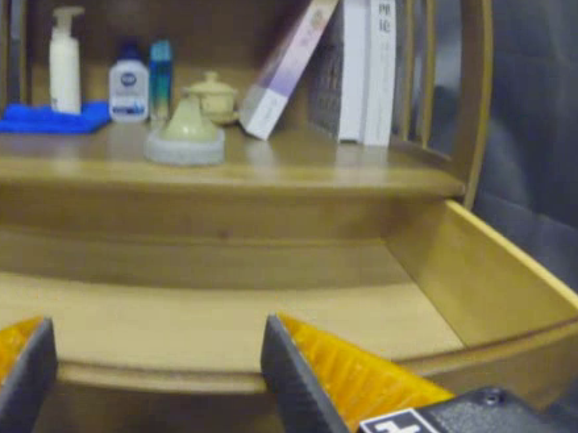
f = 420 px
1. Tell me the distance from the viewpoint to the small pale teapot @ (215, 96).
56.9 centimetres.
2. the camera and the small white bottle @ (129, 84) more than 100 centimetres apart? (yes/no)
No.
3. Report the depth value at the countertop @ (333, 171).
39.8 centimetres.
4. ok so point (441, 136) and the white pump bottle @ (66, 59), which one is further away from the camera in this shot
Point (441, 136).
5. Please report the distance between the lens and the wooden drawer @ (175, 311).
34.8 centimetres.
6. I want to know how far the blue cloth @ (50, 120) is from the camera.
46.4 centimetres.
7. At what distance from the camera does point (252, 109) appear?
54.4 centimetres.
